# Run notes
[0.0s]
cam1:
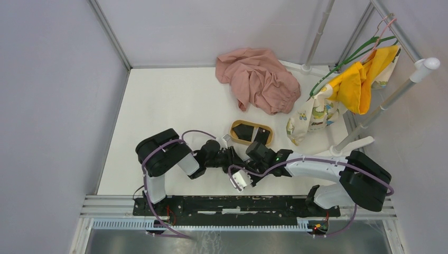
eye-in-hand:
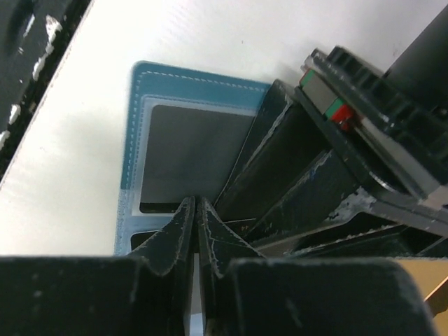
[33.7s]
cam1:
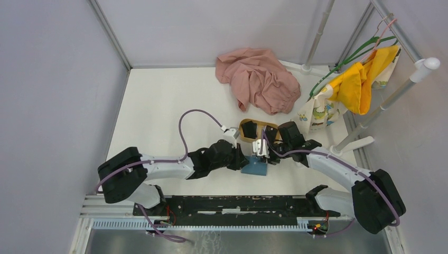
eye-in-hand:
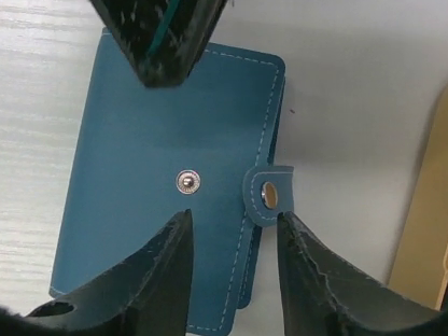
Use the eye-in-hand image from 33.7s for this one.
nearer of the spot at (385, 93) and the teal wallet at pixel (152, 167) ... teal wallet at pixel (152, 167)
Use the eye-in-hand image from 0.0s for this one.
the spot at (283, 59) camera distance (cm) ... 15.1
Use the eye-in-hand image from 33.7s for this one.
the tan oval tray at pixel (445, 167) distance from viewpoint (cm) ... 18.9
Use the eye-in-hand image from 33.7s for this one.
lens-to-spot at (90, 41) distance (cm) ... 19.2
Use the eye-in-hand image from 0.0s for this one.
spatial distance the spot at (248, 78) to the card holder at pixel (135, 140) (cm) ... 6.2
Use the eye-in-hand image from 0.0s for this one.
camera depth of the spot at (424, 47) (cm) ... 10.7
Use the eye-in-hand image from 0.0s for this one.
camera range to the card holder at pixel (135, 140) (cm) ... 13.5
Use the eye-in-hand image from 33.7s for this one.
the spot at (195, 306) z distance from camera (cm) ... 16.3
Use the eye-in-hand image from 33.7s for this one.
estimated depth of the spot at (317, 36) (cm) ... 20.7
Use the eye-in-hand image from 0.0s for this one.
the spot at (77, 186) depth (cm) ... 13.2
